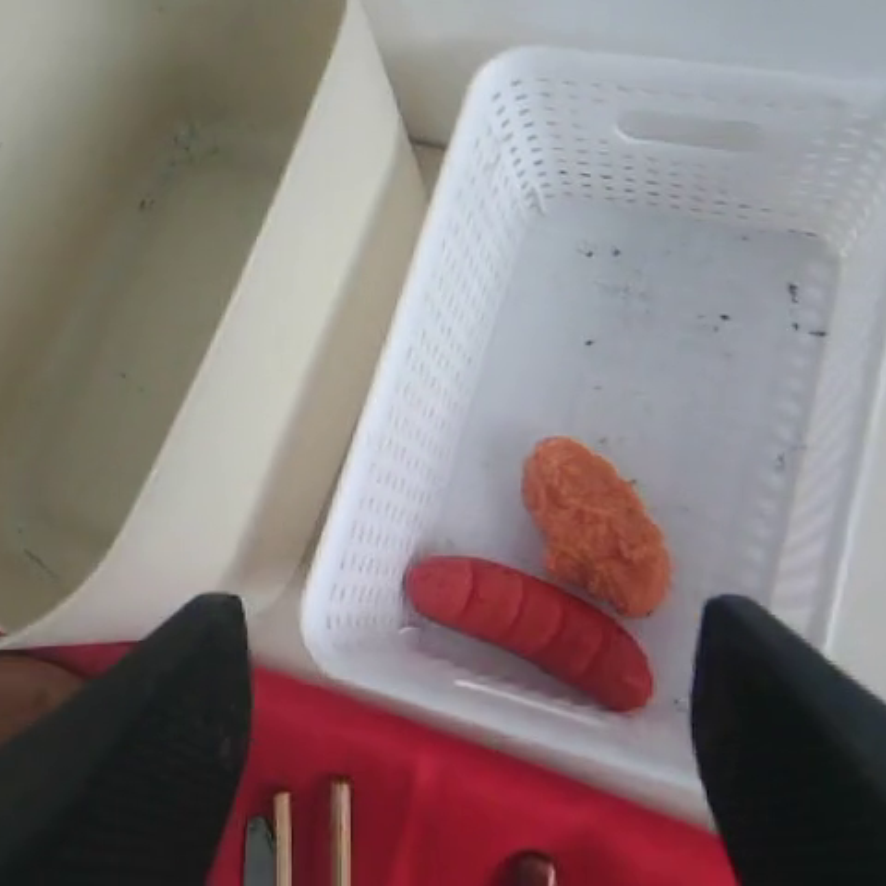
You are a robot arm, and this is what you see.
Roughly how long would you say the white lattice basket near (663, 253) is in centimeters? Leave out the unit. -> 21.1
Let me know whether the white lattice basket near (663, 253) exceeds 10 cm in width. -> yes
